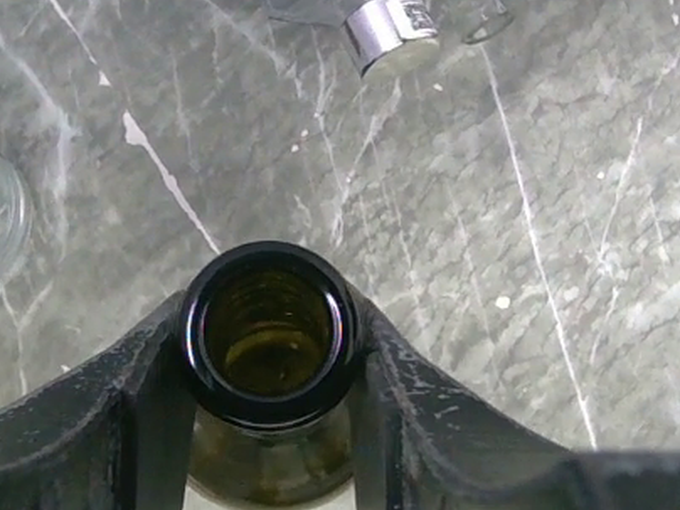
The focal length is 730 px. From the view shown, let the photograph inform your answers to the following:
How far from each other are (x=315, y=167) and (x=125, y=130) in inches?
4.35

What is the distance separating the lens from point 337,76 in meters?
0.425

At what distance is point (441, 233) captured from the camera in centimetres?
41.5

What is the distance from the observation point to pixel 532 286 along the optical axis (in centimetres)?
41.5

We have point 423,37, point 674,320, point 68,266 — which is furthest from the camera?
point 674,320

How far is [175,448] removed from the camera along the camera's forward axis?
11.8cm

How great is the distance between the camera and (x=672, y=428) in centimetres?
40.9

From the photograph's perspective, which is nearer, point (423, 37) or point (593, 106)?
point (423, 37)

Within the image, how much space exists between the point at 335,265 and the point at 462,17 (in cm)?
14.6

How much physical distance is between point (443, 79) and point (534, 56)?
59 millimetres

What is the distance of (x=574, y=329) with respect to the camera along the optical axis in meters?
0.413

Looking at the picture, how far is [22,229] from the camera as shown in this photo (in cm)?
37.9

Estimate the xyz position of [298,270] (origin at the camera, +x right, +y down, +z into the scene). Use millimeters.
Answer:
(-8, 3, 135)

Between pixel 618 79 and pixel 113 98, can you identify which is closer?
pixel 113 98

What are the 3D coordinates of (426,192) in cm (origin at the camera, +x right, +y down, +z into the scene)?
(4.9, -3.6, 41.8)

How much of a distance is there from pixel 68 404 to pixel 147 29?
374mm

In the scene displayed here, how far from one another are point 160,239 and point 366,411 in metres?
0.294

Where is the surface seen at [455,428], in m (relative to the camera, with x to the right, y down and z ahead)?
(0.013, 0.019, 0.083)

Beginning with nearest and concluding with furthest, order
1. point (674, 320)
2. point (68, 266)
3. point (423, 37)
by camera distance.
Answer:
point (423, 37), point (68, 266), point (674, 320)

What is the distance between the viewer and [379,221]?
41.2 centimetres

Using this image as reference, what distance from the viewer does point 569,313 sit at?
414 mm

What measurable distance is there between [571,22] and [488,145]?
99 millimetres
